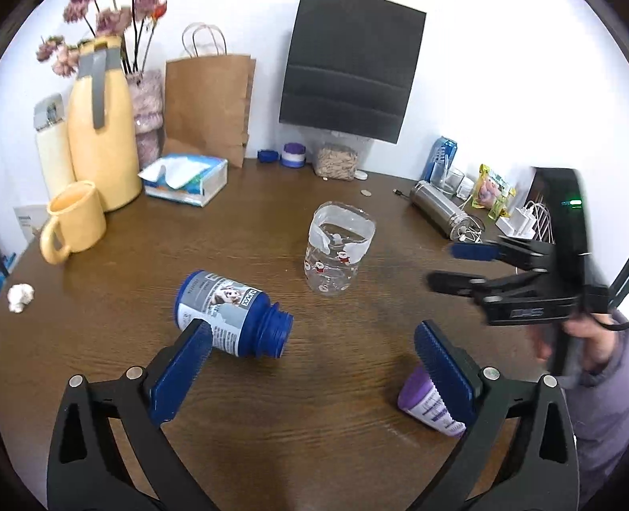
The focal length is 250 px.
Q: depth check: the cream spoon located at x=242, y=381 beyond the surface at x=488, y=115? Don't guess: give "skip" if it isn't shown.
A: skip
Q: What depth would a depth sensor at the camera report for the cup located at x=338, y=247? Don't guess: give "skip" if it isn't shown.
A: 235 mm
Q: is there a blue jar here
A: yes
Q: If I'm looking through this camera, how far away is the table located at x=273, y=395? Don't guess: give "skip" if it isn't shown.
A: 189 mm
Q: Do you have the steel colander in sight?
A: no
